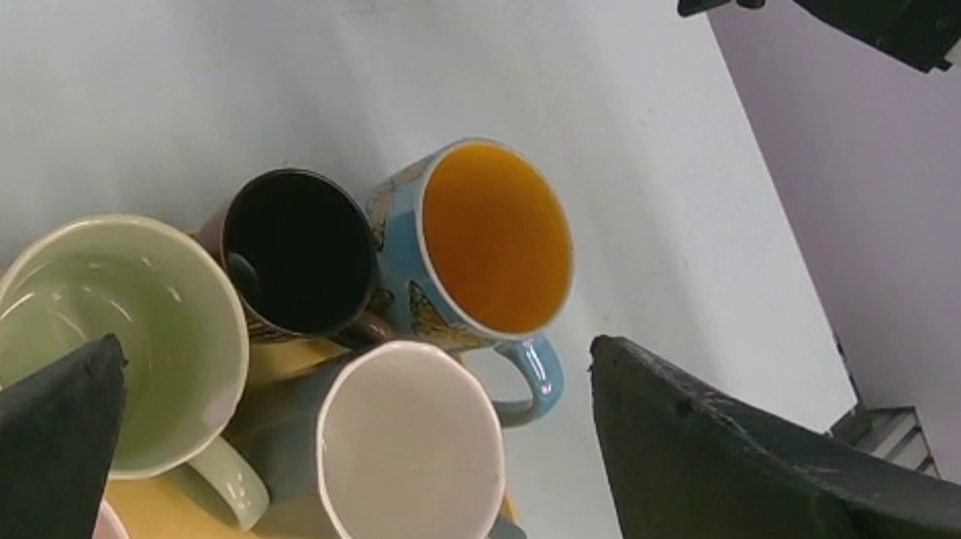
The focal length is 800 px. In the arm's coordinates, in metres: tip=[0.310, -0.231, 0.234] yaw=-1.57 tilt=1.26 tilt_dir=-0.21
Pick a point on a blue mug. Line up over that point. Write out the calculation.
Blue mug: pixel (468, 225)
Where the gripper would land: (73, 444)
Gap right in the image ≈ 0.151 m
Gap up in the image ≈ 0.101 m
Image right, in the arm's axes = (cos(yaw), sin(yaw)) = (cos(-1.57), sin(-1.57)) = (0.001, -1.000)
Image up, in the arm's axes = (-sin(yaw), cos(yaw)) = (1.000, 0.001)
Move = gap right * image right + gap up * image up = 0.151 * (0.001, -1.000) + 0.101 * (1.000, 0.001) = (0.101, -0.151) m
Target = tip + move = (0.310, -0.231) + (0.101, -0.151) = (0.411, -0.382) m
Length of the move = sqrt(0.101^2 + (-0.151)^2) = 0.182 m
Lined up already (within 0.02 m)? 0.182 >= 0.02, so no
